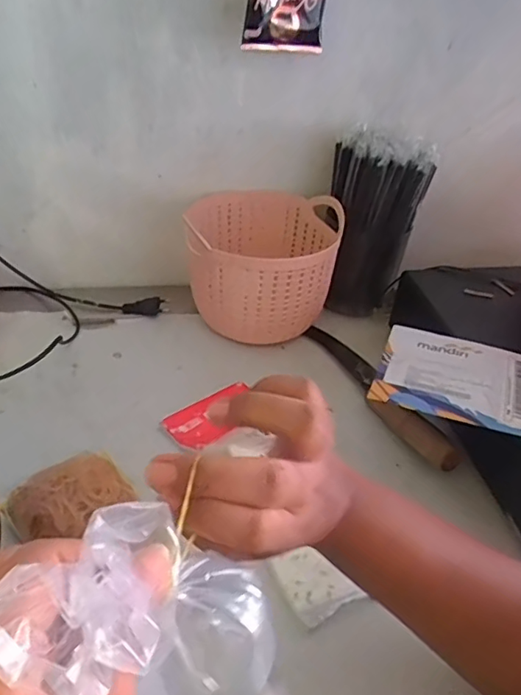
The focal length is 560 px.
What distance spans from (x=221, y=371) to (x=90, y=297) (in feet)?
0.707

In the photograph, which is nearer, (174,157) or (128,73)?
(128,73)

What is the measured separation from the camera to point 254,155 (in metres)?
0.674

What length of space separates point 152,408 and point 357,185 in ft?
1.083

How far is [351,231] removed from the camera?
25.33 inches

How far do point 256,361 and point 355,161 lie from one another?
0.812ft

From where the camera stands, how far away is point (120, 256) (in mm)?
741

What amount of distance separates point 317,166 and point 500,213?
0.978ft

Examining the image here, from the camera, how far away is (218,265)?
23.24 inches

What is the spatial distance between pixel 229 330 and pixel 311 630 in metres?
0.338

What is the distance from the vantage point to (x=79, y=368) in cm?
61.0

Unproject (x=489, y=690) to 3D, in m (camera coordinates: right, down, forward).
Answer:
(0.138, 0.206, 0.335)

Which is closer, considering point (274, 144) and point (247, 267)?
point (247, 267)

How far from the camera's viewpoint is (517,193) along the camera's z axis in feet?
2.385

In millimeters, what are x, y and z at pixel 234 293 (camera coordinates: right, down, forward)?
(-28, -58, 602)

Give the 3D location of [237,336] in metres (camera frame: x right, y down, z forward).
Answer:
(-0.027, -0.012, 0.643)

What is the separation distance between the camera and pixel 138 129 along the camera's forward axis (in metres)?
0.633

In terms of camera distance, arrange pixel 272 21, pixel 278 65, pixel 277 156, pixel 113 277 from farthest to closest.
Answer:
pixel 113 277 > pixel 277 156 > pixel 278 65 > pixel 272 21

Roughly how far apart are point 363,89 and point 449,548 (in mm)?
534

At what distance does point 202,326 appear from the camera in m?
0.665

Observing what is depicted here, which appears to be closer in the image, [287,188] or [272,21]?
[272,21]

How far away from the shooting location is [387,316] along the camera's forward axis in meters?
0.700

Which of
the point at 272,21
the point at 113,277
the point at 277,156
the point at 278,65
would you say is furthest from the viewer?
the point at 113,277
